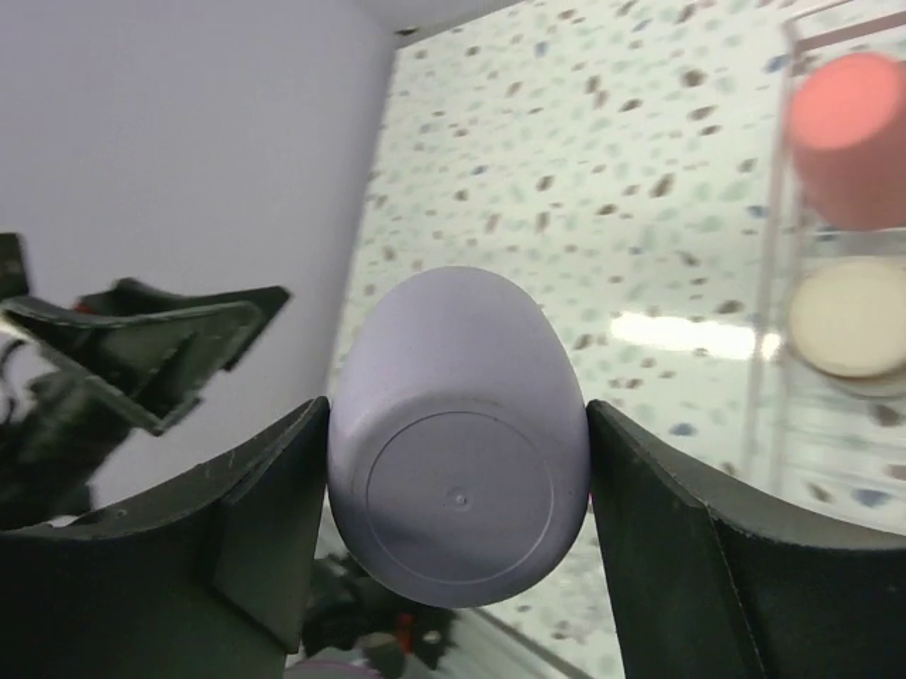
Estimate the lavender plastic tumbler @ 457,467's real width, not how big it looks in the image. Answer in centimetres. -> 5.4
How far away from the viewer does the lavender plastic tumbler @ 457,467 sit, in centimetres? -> 11.1
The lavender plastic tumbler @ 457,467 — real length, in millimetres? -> 87
